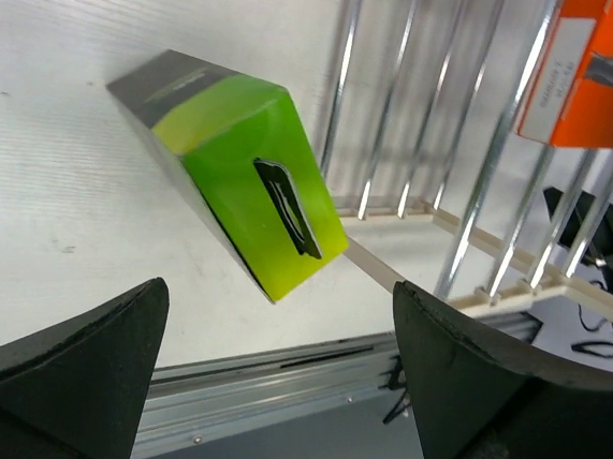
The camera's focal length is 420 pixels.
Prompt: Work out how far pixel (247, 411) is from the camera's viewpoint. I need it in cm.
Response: The camera is 52.9 centimeters from pixel (247, 411).

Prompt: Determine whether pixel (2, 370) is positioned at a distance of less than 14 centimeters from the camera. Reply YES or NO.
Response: YES.

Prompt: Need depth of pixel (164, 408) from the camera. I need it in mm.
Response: Approximately 456 millimeters.

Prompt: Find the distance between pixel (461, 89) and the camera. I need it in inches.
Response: Approximately 19.1 inches.

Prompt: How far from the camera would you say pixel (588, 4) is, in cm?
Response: About 20.6 centimeters from the camera.

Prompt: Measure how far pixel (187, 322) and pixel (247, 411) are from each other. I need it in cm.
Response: Just about 18.0 centimeters.

